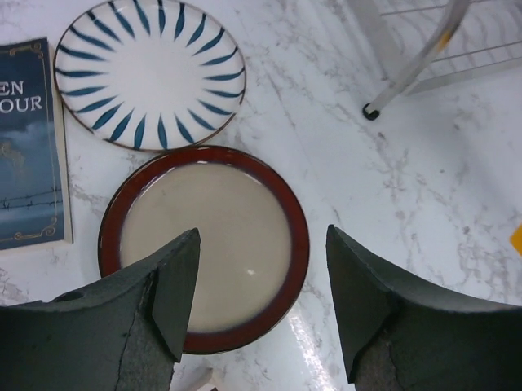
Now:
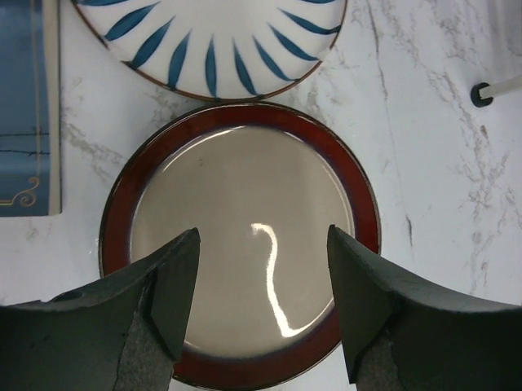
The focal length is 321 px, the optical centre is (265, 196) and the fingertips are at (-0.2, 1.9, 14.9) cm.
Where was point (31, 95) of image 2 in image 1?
[50, 169]
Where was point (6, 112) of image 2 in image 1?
[35, 181]
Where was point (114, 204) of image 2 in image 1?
[105, 229]
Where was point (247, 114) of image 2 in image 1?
[190, 155]
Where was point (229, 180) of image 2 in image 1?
[185, 201]
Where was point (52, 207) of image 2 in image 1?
[66, 234]
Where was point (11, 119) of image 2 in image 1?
[39, 184]
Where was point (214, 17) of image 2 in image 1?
[160, 103]
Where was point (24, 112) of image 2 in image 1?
[46, 179]
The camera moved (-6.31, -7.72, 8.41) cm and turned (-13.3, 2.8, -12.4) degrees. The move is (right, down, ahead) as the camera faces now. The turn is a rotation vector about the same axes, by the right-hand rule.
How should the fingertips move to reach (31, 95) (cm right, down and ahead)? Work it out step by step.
Match in image 1: (50, 169)
Lens distortion: small
Without the rotation = (50, 169) rotated by (13.3, -2.8, 12.4) degrees = (31, 36)
Parallax in y = 36 - 95 = -59 px
Pixels from centre = 36 - 196 = -160 px
Depth = (focal length * move down - pixels from centre * move ahead) / parallax = (321 * (-7.72) - (-160) * 8.41) / (-59) = (-2478.12 - (-1345.6)) / (-59) = -1132.52 / (-59) = 19.2 cm
Right of the camera ~ -14.3 cm
Down from the camera ~ -6.2 cm
From the fingertips = (right, down, depth) - fingertips = (-14.3, -6.2, 19.2) - (-0.2, 1.9, 14.9) = (-14.1, -8.1, 4.3) cm
Between the fingers? no
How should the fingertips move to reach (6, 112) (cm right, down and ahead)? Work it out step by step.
Match in image 1: (35, 181)
Lens distortion: small
Without the rotation = (35, 181) rotated by (13.3, -2.8, 12.4) degrees = (14, 46)
Parallax in y = 46 - 112 = -66 px
Pixels from centre = 46 - 196 = -150 px
Depth = (focal length * move down - pixels from centre * move ahead) / parallax = (321 * (-7.72) - (-150) * 8.41) / (-66) = (-2478.12 - (-1261.5)) / (-66) = -1216.62 / (-66) = 18.4 cm
Right of the camera ~ -15.1 cm
Down from the camera ~ -5.0 cm
From the fingertips = (right, down, depth) - fingertips = (-15.1, -5.0, 18.4) - (-0.2, 1.9, 14.9) = (-14.9, -6.9, 3.5) cm
Between the fingers? no
